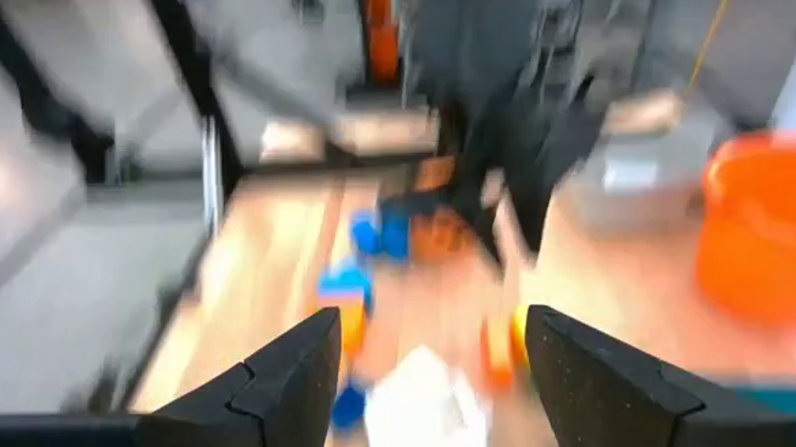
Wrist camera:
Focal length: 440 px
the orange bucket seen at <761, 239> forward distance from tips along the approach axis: 10 inches
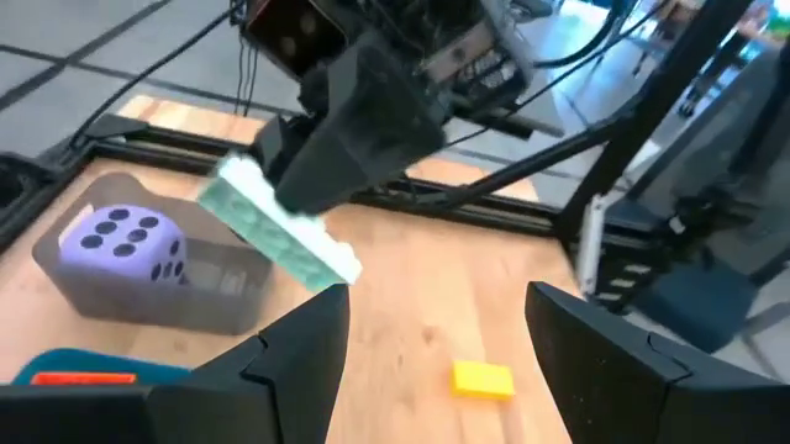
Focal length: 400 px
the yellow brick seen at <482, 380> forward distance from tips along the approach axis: 10 inches
